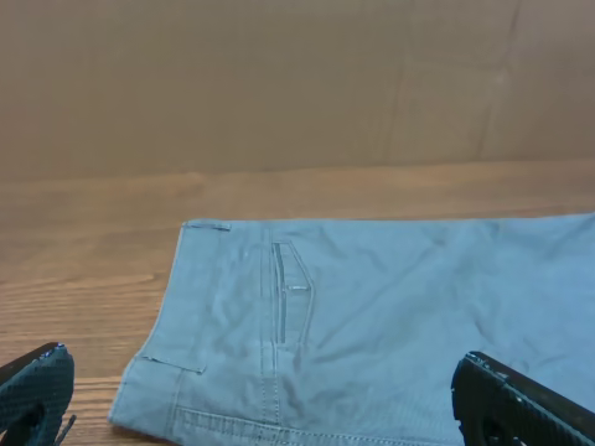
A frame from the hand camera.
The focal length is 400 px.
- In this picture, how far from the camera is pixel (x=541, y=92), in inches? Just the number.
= 23.8
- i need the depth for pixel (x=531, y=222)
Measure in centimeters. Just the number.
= 44.6
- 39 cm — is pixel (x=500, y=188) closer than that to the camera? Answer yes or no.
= No
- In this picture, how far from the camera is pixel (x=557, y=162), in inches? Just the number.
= 25.5
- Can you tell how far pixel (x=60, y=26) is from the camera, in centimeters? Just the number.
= 47.4
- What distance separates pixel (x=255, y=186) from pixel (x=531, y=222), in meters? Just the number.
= 0.332
